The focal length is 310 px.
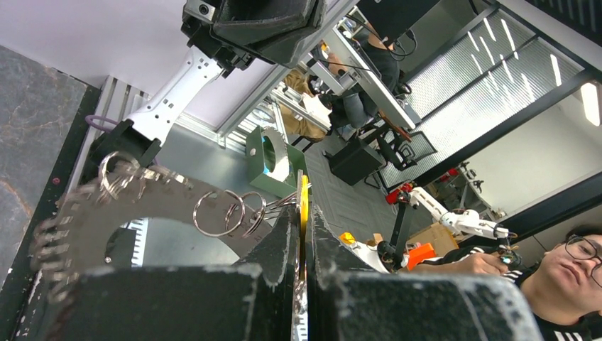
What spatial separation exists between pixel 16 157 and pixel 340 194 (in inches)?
115.86

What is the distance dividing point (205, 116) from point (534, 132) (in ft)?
14.153

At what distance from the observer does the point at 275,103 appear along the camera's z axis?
1.289 meters

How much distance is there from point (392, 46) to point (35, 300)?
925 mm

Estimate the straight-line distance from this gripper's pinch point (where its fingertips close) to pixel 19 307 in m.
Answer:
0.435

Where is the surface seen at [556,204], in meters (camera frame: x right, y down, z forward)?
(2.750, 0.370, 3.323)

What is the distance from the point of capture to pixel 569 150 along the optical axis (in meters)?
3.582

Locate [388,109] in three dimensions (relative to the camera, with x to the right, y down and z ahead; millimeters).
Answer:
(252, -189, 931)

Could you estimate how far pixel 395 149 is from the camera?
4155mm

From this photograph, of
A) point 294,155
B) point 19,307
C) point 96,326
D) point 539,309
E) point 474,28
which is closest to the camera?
point 96,326

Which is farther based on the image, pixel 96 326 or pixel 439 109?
pixel 439 109

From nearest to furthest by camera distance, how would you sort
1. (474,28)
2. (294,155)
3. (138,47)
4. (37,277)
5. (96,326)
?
1. (96,326)
2. (37,277)
3. (138,47)
4. (294,155)
5. (474,28)

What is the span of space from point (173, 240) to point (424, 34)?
191.59 inches

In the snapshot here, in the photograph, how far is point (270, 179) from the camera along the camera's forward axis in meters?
0.835

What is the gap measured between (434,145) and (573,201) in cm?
161.7

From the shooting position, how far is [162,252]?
0.538m

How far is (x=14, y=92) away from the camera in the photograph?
0.514 metres

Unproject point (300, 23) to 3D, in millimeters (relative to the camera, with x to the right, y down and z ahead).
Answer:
(-2, -66, 136)

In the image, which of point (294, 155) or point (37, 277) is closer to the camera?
point (37, 277)

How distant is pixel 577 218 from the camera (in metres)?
3.180

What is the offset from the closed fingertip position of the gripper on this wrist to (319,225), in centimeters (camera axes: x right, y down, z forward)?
(0.7, 0.1, -4.0)

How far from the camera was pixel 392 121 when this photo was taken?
97.5 cm

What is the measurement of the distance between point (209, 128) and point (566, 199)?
12.906ft

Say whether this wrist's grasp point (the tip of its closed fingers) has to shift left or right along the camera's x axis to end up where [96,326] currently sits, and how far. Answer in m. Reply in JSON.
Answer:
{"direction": "left", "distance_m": 0.019}

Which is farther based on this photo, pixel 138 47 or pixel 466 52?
pixel 466 52

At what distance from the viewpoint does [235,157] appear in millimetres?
864

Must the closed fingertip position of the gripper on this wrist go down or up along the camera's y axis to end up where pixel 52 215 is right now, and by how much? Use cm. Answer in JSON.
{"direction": "down", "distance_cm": 4.9}
